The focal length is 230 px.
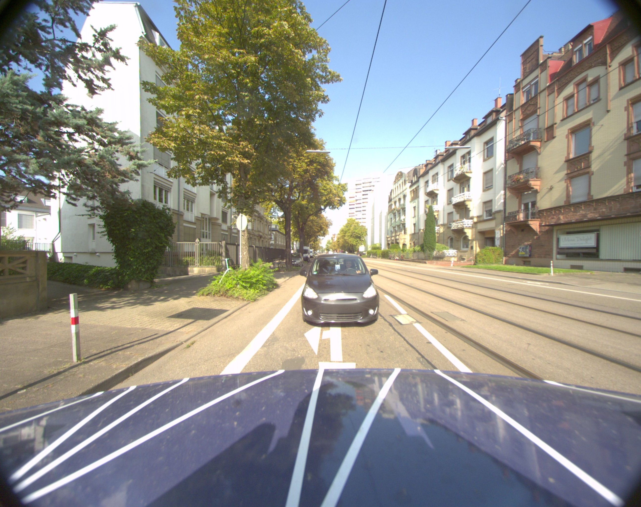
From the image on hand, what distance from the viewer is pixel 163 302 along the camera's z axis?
7.13 m

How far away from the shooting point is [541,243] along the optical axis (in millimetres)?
19686

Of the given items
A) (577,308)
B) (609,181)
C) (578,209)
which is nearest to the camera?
(577,308)

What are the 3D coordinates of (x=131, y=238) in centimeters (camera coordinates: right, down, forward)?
(-629, -60, 746)

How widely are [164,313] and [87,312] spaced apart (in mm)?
1833

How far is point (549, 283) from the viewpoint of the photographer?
12251 mm

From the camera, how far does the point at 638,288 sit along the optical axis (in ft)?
33.1

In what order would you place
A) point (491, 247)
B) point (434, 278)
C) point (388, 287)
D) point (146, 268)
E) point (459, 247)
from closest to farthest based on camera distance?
point (146, 268) → point (388, 287) → point (434, 278) → point (491, 247) → point (459, 247)

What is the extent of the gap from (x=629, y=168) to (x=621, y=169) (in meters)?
0.34

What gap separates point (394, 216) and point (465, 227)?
97.6ft

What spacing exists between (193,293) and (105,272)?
12.8 feet

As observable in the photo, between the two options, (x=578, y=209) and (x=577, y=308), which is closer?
(x=577, y=308)

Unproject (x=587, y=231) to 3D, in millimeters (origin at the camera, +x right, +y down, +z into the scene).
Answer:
(21001, -1939, 17815)

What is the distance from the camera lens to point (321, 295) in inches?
179

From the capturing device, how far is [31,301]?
5.06 meters

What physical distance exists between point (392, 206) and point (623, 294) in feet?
176

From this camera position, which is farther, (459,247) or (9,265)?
(459,247)

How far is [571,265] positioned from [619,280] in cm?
601

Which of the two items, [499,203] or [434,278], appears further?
[499,203]

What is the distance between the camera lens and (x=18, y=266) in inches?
193

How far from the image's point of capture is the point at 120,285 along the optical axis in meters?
7.69

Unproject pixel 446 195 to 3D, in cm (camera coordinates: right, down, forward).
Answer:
(1913, -923, 3459)

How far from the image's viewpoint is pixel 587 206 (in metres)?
16.3
